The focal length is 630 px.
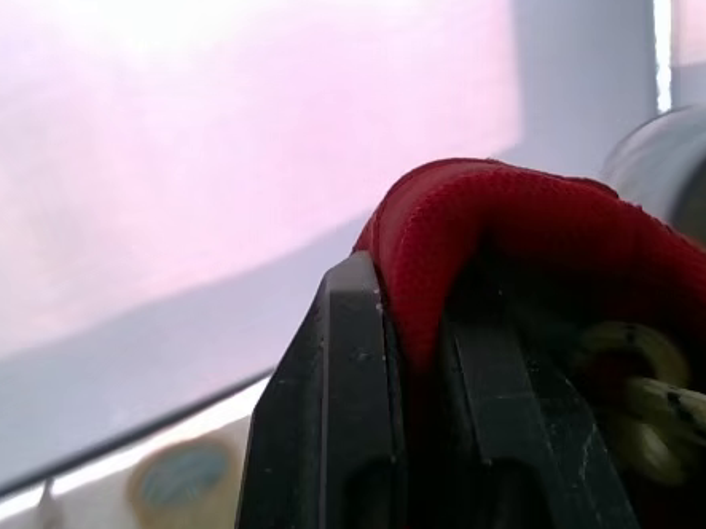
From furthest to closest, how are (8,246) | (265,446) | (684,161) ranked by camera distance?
(8,246)
(684,161)
(265,446)

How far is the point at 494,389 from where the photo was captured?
6.4 centimetres

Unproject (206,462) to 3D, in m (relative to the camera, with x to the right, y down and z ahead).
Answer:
(-0.131, 0.176, 0.570)

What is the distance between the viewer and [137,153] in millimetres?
724

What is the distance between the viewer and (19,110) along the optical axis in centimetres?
66.5

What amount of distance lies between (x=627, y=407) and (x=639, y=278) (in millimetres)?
16

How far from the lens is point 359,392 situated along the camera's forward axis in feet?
0.205

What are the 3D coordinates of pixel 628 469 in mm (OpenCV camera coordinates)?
(32, 23, 74)

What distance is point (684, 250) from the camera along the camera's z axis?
0.076 meters

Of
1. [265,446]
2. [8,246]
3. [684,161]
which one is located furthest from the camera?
[8,246]

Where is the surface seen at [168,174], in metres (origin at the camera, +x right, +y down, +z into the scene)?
(-0.223, -0.109, 0.745)

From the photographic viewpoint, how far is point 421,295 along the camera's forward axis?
0.234 feet

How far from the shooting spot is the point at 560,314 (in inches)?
3.24

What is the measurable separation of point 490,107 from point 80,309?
0.600 metres

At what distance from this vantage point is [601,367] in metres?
0.082

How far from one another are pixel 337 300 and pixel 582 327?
3.3 centimetres

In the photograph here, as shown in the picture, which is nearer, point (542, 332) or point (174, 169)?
point (542, 332)

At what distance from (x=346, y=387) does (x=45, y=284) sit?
0.763 metres

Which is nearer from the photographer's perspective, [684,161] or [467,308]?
[467,308]

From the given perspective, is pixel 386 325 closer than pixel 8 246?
Yes

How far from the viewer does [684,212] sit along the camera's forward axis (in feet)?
0.921

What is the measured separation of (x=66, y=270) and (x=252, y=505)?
755 mm
